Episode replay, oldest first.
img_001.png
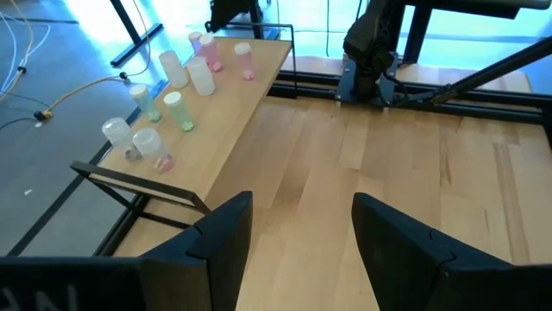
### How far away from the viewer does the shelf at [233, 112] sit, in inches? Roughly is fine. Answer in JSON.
{"answer_in": 18}

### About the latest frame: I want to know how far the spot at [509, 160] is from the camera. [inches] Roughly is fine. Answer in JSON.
{"answer_in": 20}

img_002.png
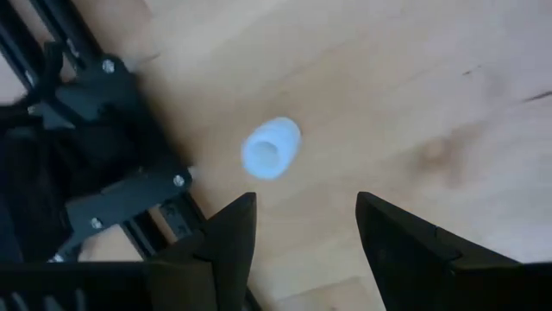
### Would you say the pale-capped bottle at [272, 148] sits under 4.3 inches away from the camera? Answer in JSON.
{"answer": false}

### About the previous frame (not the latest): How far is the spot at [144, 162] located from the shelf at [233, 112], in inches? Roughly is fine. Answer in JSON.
{"answer_in": 6}

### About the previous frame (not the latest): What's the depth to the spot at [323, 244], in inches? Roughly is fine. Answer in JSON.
{"answer_in": 18}

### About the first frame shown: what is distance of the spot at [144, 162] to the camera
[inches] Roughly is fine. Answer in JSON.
{"answer_in": 16}

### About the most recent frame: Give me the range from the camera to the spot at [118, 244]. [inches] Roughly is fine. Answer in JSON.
{"answer_in": 12}

